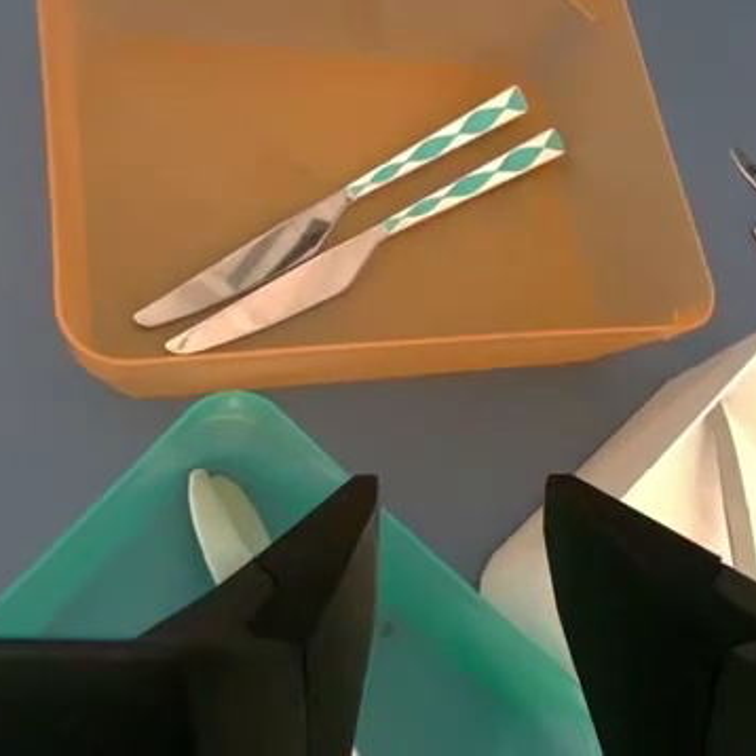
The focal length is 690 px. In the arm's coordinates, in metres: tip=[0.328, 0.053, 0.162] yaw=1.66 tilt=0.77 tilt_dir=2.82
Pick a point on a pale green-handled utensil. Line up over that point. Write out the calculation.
Pale green-handled utensil: pixel (290, 241)
Spot straight below the gripper: (264, 573)
Offset right in the picture ≈ 0.001 m
Offset up in the picture ≈ 0.138 m
Picture right, in the arm's axes = (cos(yaw), sin(yaw)) = (cos(1.66), sin(1.66)) = (-0.089, 0.996)
Picture up, in the arm's axes = (-sin(yaw), cos(yaw)) = (-0.996, -0.089)
Move = offset right · picture right + offset up · picture up = 0.001 · (-0.089, 0.996) + 0.138 · (-0.996, -0.089) = (-0.138, -0.011) m
Goal = tip + move = (0.328, 0.053) + (-0.138, -0.011) = (0.190, 0.042) m
Length of the move = √((-0.138)² + (-0.011)²) = 0.138 m
Lined up before moving (within 0.02 m)? 0.138 ≥ 0.02, so no
